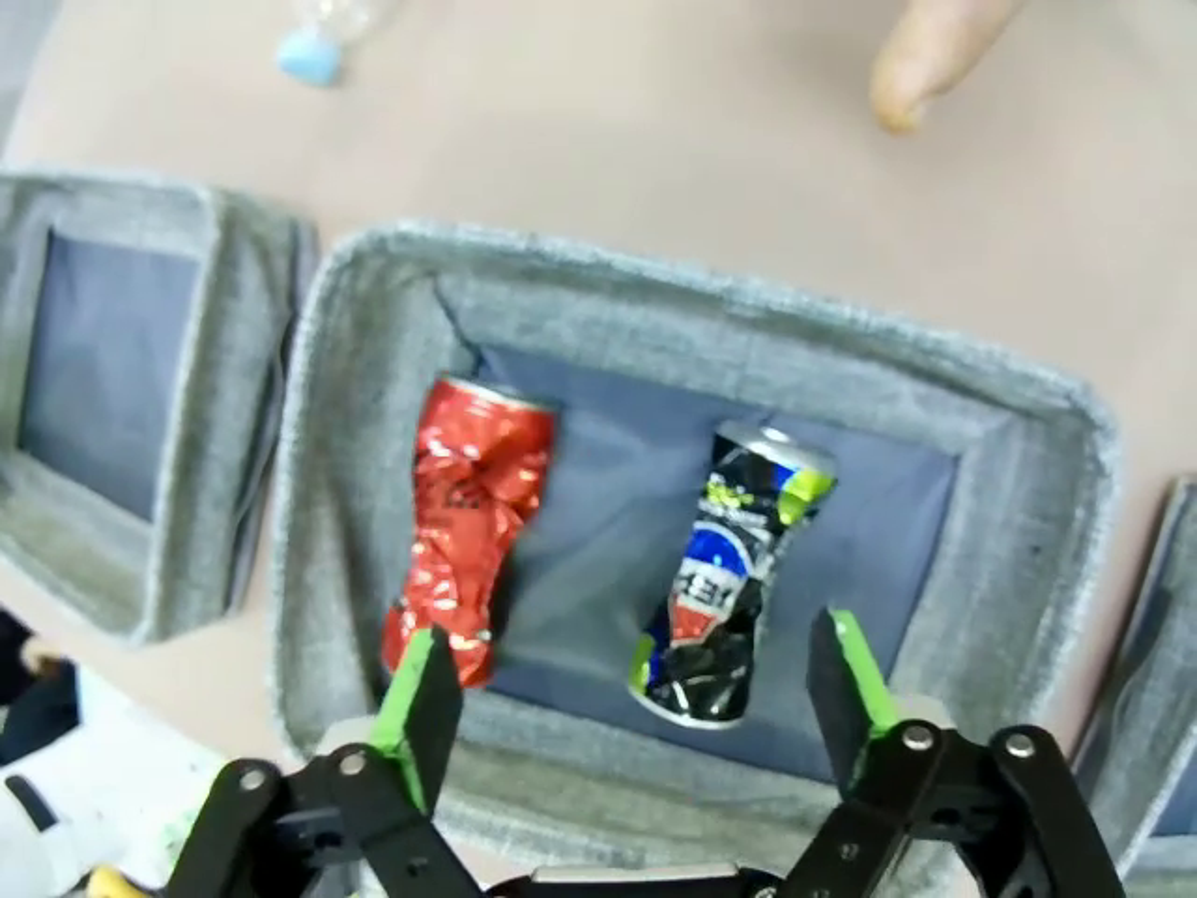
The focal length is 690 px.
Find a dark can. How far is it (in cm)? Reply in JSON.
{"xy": [767, 485], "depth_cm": 23.2}
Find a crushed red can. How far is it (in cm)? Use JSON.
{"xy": [483, 440], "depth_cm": 24.8}
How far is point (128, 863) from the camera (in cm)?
44.0
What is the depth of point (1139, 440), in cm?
24.5
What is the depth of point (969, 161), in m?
0.252
